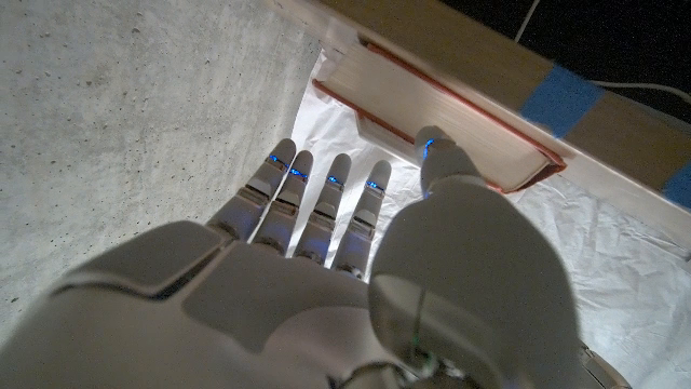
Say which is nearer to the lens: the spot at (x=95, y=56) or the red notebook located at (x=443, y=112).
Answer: The red notebook located at (x=443, y=112) is closer.
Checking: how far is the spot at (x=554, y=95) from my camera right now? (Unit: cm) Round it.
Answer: It's 11 cm away.
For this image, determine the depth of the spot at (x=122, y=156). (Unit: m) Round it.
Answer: Depth: 0.43 m.
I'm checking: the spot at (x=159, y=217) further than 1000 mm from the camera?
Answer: No.
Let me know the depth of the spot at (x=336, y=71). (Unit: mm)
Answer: That's 156 mm.
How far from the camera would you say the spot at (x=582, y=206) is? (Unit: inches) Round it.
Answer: About 29 in.
